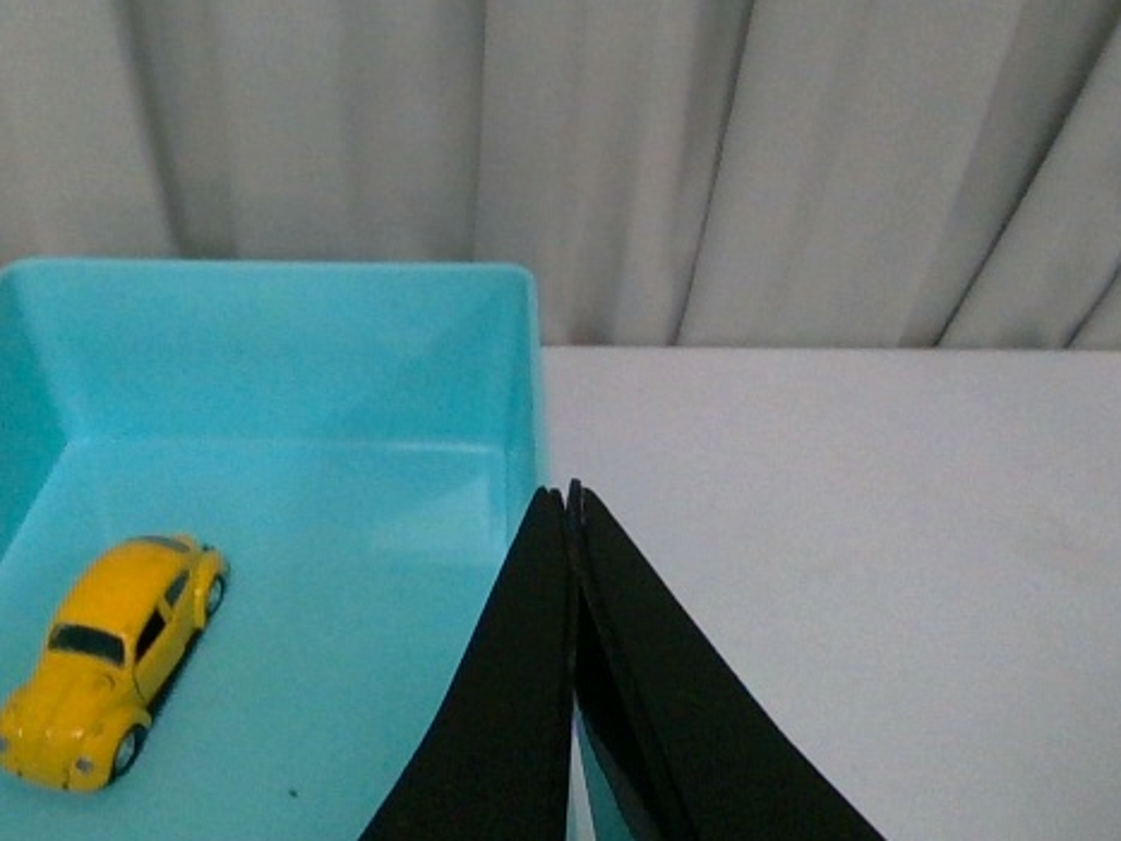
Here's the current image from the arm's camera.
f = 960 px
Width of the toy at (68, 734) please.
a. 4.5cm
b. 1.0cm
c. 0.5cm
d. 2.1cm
a. 4.5cm
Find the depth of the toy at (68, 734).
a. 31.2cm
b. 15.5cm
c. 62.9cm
a. 31.2cm
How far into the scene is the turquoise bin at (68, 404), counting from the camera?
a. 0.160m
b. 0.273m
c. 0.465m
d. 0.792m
c. 0.465m
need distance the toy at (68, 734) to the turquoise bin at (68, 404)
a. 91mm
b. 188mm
b. 188mm
